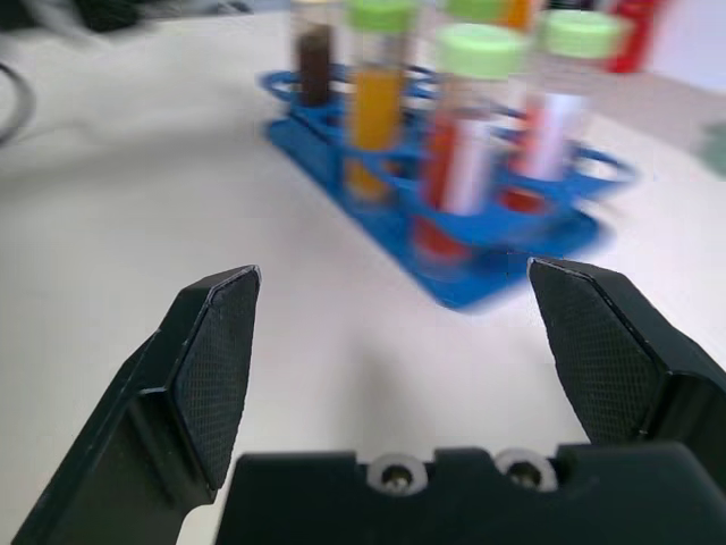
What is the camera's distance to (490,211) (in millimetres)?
209

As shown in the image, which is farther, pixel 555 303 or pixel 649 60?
pixel 649 60

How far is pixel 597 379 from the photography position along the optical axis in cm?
7.6

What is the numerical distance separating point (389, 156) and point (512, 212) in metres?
0.07

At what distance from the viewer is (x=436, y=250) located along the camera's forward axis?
0.22m

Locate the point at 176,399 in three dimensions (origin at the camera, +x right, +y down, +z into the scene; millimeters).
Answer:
(-25, 17, 61)

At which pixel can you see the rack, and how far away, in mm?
(478, 284), 228 mm

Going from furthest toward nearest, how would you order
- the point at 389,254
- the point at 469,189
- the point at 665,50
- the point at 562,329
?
the point at 665,50
the point at 389,254
the point at 469,189
the point at 562,329

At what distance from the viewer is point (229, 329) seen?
0.271ft

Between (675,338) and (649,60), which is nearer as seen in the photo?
(675,338)

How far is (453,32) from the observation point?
167mm

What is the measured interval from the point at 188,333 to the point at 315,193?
234 millimetres

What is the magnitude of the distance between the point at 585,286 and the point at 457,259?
0.14m

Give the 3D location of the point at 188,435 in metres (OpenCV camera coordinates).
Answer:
(-0.025, 0.024, 0.064)

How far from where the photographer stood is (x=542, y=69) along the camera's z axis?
194 millimetres

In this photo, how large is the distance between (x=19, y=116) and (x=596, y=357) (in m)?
0.43

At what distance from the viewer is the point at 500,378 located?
0.19 m

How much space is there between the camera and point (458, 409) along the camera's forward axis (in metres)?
0.18
